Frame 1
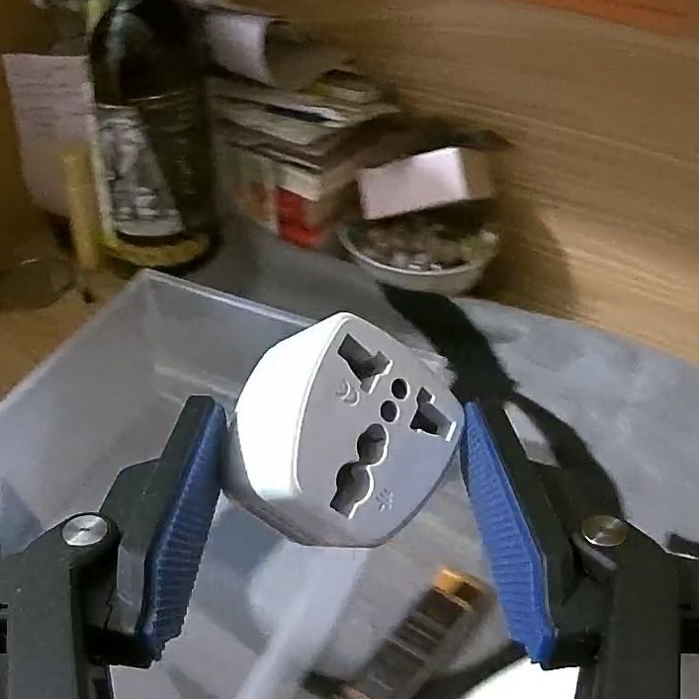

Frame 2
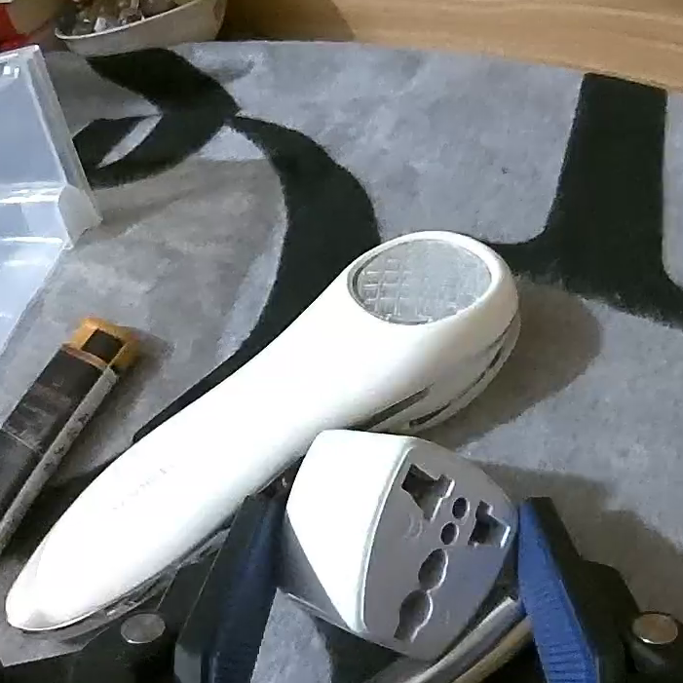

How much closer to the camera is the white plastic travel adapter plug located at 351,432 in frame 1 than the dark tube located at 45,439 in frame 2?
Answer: 1.5 inches
